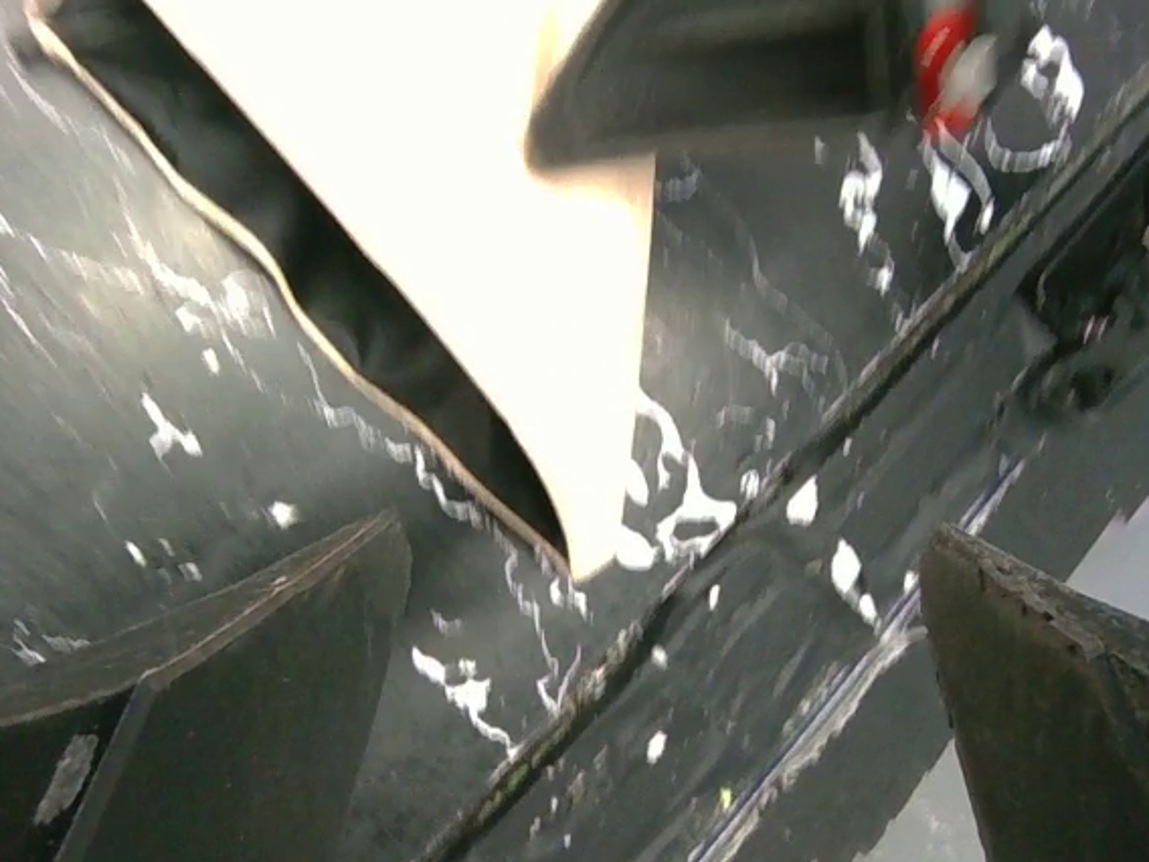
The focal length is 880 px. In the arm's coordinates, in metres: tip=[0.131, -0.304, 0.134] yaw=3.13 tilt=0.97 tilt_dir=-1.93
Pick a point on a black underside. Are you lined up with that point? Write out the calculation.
Black underside: at (116, 37)
Going straight down, the gripper lands at: (484, 494)
Error right in the image ≈ -0.091 m
Error up in the image ≈ 0.113 m
Image right, in the arm's axes = (cos(yaw), sin(yaw)) = (cos(3.13), sin(3.13)) = (-1.000, 0.012)
Image up, in the arm's axes = (-sin(yaw), cos(yaw)) = (-0.012, -1.000)
Move = error right · image right + error up · image up = -0.091 · (-1.000, 0.012) + 0.113 · (-0.012, -1.000) = (0.090, -0.114) m
Target = tip + move = (0.131, -0.304) + (0.090, -0.114) = (0.221, -0.418) m
Distance to move = √(0.090² + (-0.114)²) = 0.145 m
Lined up (within 0.02 m)? 0.145 ≥ 0.02, so no
